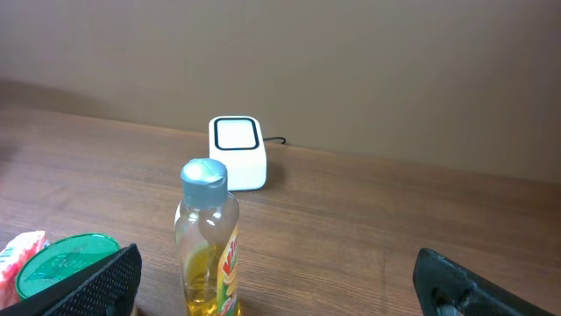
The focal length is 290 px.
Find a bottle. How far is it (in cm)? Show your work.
Location: (209, 210)
Edge pixels: (175, 237), (236, 236)
Span in pixels = sqrt((236 - 175)**2 + (237 - 236)**2) = 61 px
Physical span ~ 4.3 cm
Depth = focal length * physical span / span in pixels = 290 * 4.3 / 61 = 20.4 cm
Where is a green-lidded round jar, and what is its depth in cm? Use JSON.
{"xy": [76, 251], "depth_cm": 22.2}
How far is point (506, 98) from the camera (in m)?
0.515
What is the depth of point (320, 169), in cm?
54.6
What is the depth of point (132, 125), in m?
0.682
